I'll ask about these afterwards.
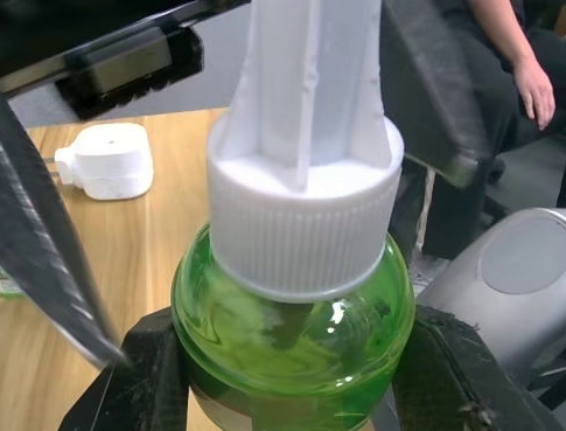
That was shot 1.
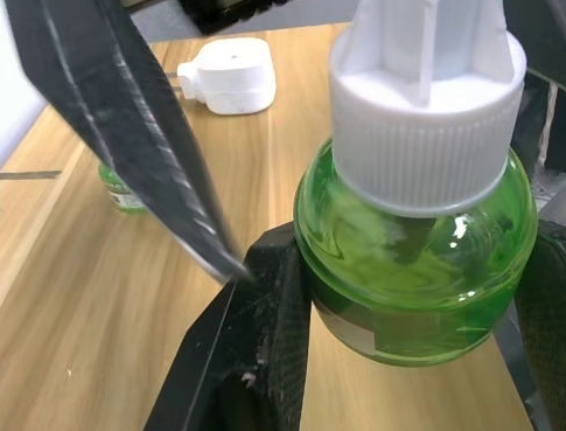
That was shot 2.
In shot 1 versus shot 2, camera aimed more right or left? Right.
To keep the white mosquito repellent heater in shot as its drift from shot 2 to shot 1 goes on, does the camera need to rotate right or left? Left.
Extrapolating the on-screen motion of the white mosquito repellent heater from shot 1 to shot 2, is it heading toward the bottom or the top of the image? The top.
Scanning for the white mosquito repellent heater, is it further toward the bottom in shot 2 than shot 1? No.
